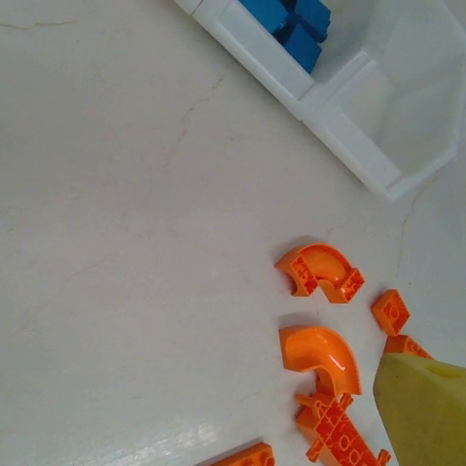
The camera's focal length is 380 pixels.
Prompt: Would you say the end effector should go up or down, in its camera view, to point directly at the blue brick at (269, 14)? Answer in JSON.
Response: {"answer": "up"}

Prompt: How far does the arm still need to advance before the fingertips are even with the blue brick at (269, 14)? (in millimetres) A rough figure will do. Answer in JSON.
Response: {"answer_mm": 279}

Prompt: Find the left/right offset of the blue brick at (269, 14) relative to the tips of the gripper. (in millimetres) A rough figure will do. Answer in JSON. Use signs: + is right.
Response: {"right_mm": 71}

